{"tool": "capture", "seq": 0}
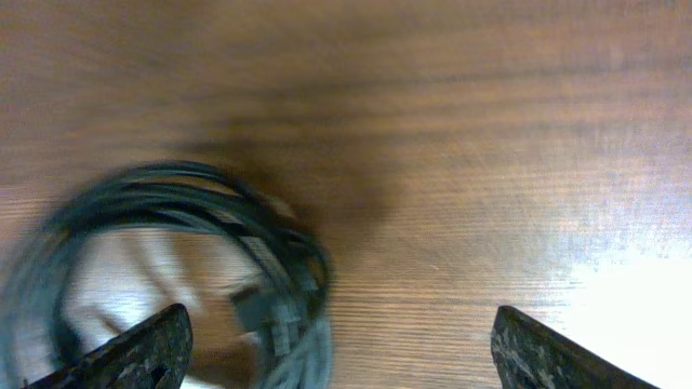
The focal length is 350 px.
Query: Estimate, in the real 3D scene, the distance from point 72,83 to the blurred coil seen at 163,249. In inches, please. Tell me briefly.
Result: 3.9 in
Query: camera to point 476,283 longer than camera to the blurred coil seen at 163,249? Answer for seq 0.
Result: No.
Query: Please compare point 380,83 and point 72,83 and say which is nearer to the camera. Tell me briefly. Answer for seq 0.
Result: I'd say point 380,83.
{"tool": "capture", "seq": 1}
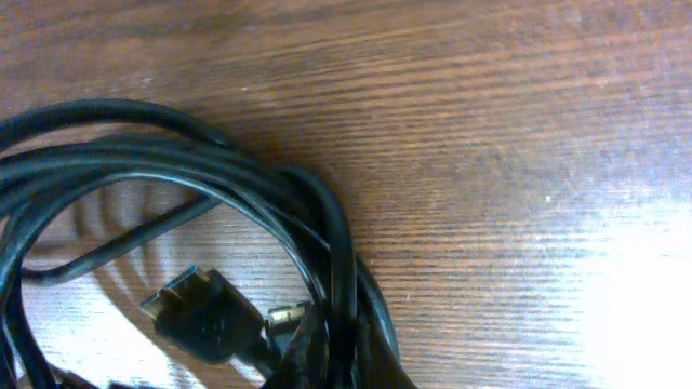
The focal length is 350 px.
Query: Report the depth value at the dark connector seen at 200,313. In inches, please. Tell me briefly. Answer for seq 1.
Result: I'd estimate 4.3 in.
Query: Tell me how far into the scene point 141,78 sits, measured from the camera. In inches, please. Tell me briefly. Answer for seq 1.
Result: The depth is 4.6 in.
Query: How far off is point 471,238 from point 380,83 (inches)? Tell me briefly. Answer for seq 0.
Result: roughly 3.0 in
